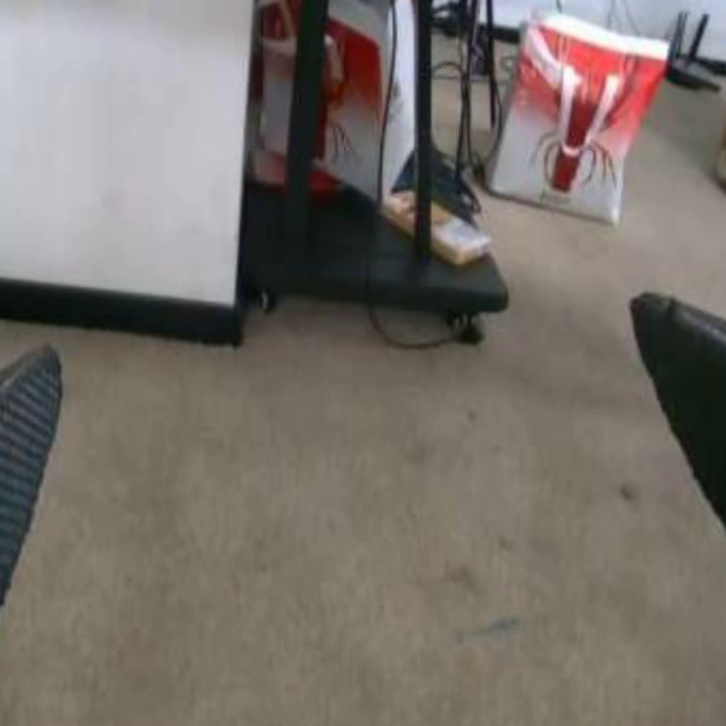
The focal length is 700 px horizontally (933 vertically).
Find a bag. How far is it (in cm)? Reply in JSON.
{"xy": [590, 78], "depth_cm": 144.5}
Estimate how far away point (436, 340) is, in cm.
108.7
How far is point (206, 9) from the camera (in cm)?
83.6
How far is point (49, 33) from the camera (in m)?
0.838
